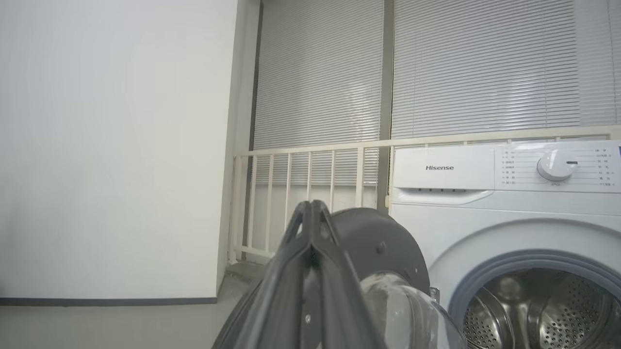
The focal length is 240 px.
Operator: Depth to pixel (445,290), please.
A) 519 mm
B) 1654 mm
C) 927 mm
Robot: A) 519 mm
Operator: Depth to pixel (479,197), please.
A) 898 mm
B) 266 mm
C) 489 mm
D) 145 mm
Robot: C) 489 mm
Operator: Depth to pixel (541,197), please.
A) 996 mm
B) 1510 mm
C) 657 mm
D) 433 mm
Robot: D) 433 mm
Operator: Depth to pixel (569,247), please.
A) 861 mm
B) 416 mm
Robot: B) 416 mm
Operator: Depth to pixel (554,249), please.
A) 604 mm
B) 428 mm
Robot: B) 428 mm
